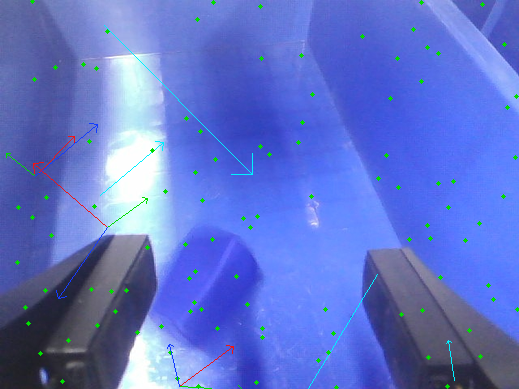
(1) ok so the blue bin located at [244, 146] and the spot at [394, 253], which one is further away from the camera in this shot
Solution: the blue bin located at [244, 146]
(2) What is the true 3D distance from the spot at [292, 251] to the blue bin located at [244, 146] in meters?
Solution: roughly 0.128 m
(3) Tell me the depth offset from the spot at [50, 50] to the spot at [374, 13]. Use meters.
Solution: roughly -0.089 m
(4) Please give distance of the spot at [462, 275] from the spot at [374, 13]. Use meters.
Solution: roughly 0.220 m
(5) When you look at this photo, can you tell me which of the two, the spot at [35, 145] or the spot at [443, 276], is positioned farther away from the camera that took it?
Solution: the spot at [35, 145]
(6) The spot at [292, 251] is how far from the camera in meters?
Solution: roughly 0.329 m
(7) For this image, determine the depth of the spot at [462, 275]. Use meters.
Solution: roughly 0.269 m
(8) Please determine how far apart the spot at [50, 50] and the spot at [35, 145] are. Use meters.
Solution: roughly 0.124 m
